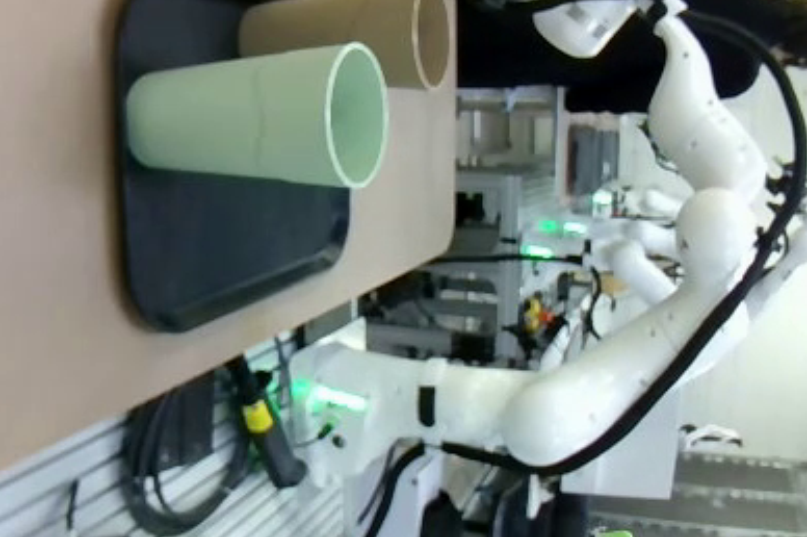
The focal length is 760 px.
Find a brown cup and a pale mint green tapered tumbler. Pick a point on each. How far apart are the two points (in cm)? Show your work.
Brown cup: at (400, 19), depth ≈ 52.9 cm
Pale mint green tapered tumbler: at (290, 115), depth ≈ 41.7 cm
Gap in the image plane ≈ 12.1 cm
Depth gap = 52.9 - 41.7 = 11.2 cm
Distance = sqrt(gap in the image plane^2 + depth gap^2) = sqrt(12.1^2 + 11.2^2) = 16.5 cm
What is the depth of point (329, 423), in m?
1.040
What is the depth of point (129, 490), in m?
0.740
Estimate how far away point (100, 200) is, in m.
0.475
